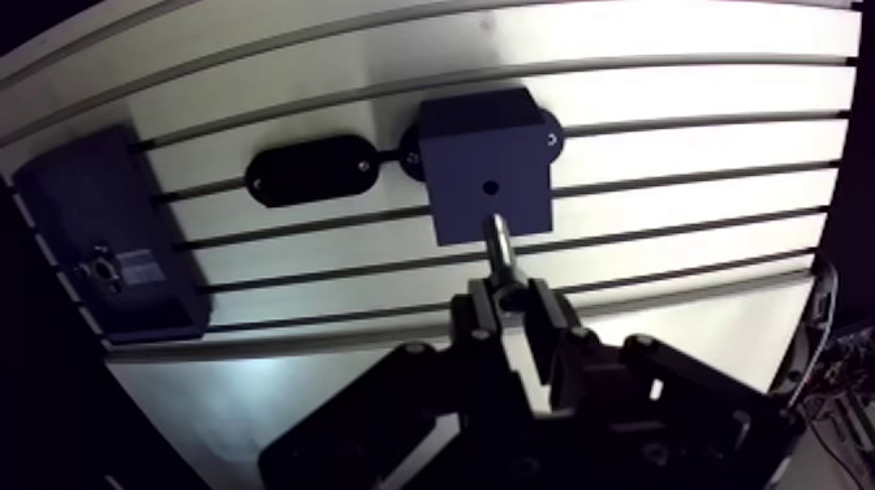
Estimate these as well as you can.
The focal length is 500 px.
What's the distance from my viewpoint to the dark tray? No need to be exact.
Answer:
0.39 m
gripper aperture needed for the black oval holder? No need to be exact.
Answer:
0.04 m
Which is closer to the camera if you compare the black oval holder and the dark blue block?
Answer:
The dark blue block
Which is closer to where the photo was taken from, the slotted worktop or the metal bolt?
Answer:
The metal bolt
